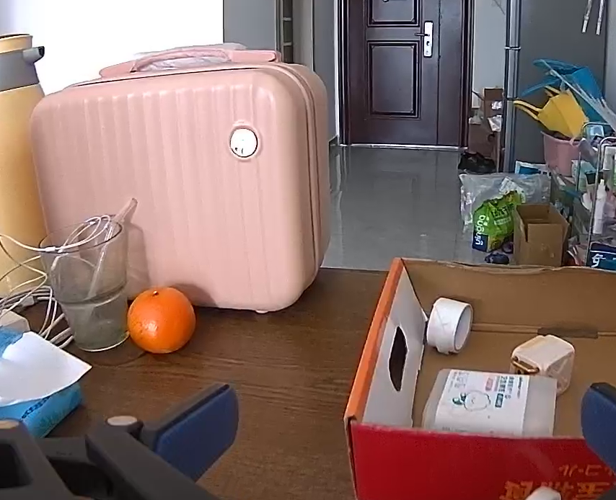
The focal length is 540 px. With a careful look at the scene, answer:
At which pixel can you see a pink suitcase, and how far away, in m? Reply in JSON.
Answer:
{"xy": [184, 186], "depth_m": 0.494}

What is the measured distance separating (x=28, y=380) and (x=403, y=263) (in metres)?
0.33

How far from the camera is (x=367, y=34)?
177.23 inches

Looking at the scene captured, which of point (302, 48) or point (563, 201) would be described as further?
point (302, 48)

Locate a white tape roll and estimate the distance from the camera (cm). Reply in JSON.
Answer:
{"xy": [449, 325], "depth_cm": 43.4}

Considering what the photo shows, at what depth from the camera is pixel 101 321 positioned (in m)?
0.49

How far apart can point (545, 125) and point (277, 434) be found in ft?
8.27

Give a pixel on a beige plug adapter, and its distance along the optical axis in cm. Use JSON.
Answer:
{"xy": [544, 361], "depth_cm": 36.1}

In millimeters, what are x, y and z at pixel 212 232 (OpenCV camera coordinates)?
(-91, -17, 506)

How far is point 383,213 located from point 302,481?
2.89 m

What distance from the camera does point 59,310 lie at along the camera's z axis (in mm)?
576

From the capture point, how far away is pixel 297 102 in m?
0.46

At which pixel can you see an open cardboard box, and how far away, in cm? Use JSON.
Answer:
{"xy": [472, 467], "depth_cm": 27.0}

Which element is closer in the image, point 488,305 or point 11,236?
point 488,305

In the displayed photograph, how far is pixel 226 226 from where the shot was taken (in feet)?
1.64

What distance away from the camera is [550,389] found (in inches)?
12.72

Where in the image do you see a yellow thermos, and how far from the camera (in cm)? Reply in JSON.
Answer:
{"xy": [0, 150], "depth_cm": 55.7}

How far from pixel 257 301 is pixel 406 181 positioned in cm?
334.5

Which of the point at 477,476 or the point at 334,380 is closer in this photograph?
the point at 477,476

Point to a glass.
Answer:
(90, 280)

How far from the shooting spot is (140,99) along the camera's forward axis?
470 millimetres

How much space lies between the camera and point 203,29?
2.62m

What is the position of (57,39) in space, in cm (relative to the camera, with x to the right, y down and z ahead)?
(-157.9, -125.3, 286.7)
